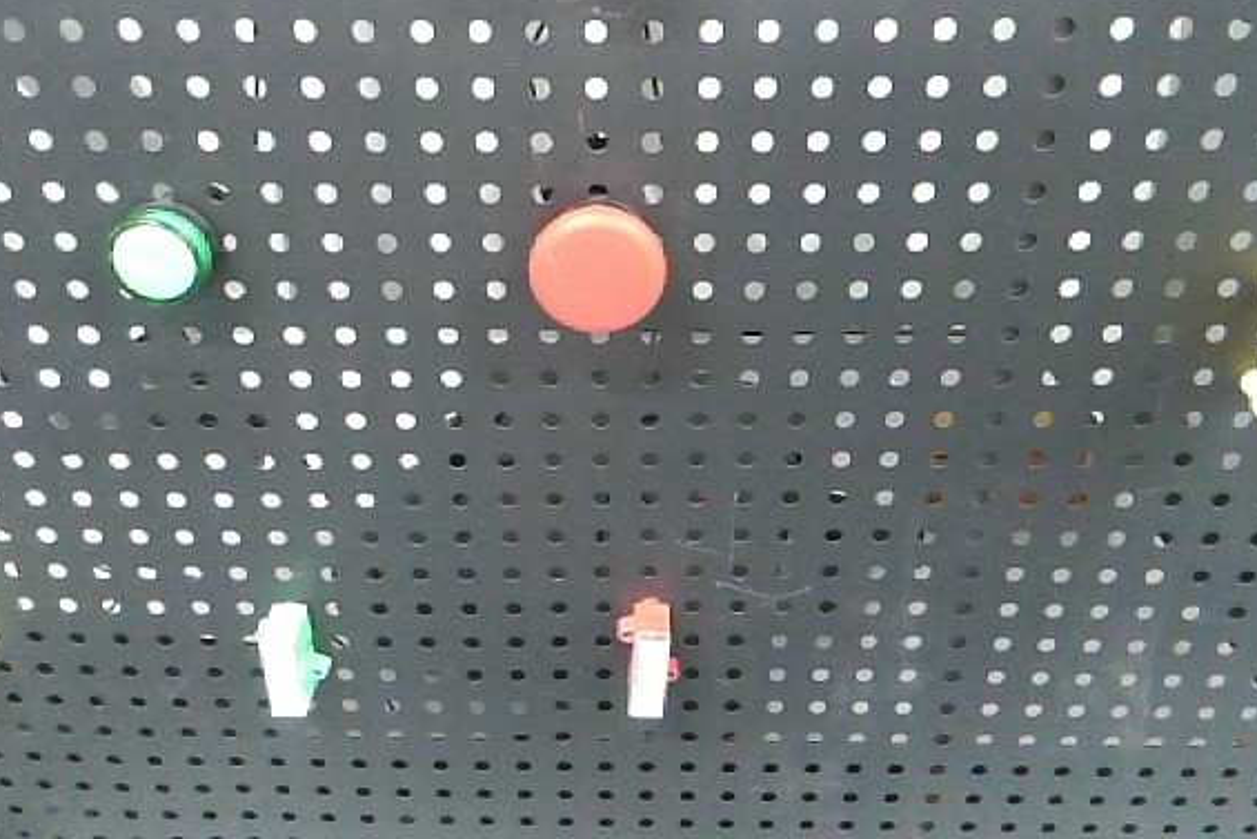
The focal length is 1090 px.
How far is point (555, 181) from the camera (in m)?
0.318
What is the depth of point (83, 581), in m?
0.389
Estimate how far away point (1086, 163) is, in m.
0.316
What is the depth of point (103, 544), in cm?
38.0
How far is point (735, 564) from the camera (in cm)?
38.0
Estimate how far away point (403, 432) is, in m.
0.355
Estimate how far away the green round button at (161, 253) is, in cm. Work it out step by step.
Real size ≈ 2.9 cm
Edge pixels: (161, 203), (161, 303)
Apparent size = 303 - 203 = 100 px
Depth = focal length × real size / apparent size = 1090 × 2.9 / 100 = 31.6 cm
